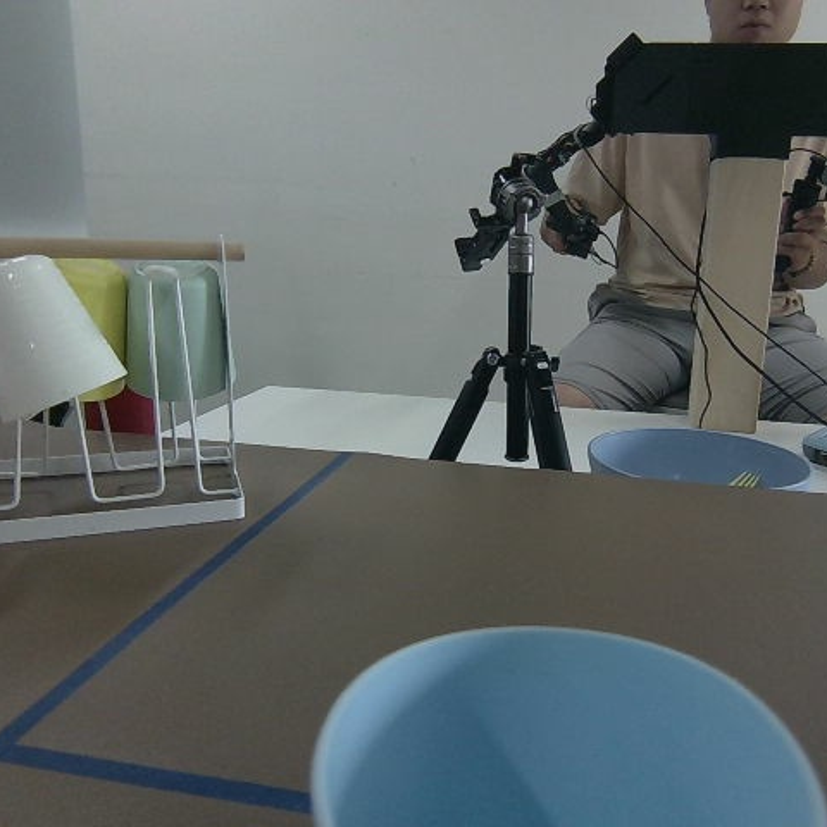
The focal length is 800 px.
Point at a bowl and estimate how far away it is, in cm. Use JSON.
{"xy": [688, 455], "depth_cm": 80.5}
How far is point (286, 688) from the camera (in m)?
0.342
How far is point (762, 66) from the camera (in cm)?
108.3
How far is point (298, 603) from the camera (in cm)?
41.4
